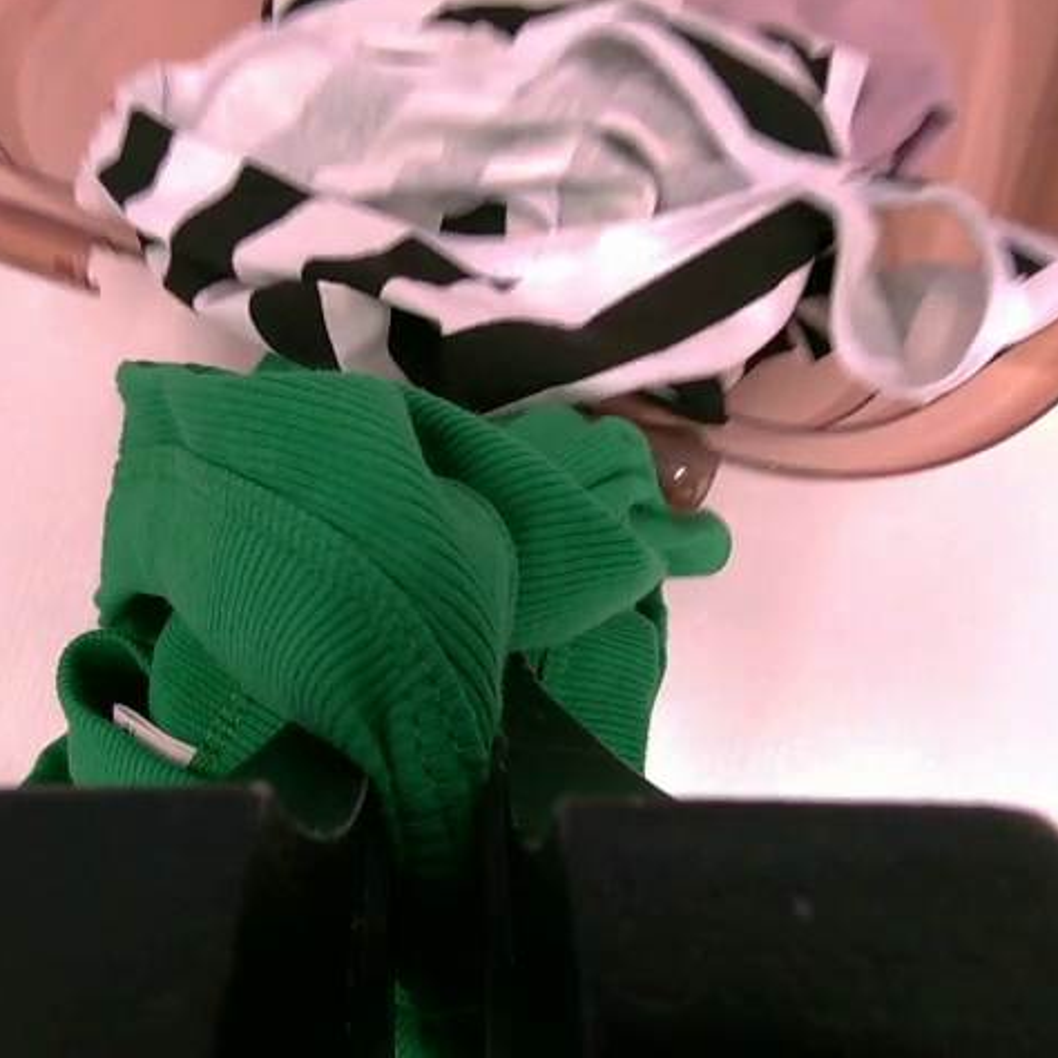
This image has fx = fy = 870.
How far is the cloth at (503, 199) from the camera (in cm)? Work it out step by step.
Physical span ≈ 24.3 cm
Opposite edges: (81, 199), (972, 199)
Apparent span = 972 - 81 = 891 px
Depth = focal length * physical span / apparent span = 870 * 24.3 / 891 = 23.7 cm
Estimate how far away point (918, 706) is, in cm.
34.3
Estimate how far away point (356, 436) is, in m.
0.099
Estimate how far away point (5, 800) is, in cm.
3.4
